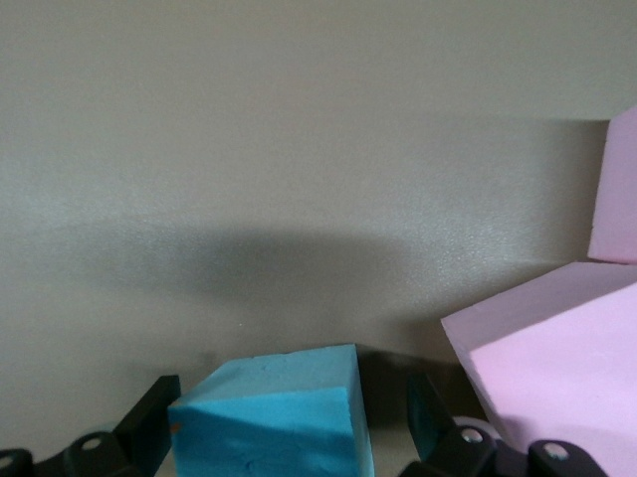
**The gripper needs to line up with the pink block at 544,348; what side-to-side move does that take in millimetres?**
74 millimetres right

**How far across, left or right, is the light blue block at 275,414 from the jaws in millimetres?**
4 millimetres left

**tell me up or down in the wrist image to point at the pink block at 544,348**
Up

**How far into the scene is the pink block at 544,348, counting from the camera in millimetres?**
108 millimetres

